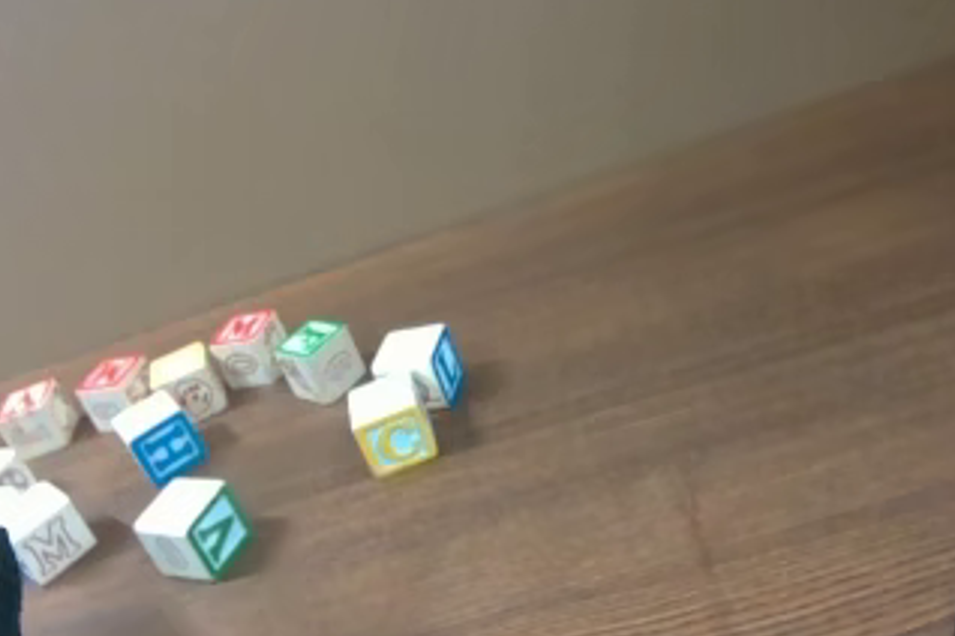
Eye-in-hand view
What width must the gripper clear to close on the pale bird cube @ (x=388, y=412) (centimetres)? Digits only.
3.4
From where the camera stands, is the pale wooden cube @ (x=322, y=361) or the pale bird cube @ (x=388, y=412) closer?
pale bird cube
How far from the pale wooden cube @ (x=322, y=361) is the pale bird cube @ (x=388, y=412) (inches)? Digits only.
3.2
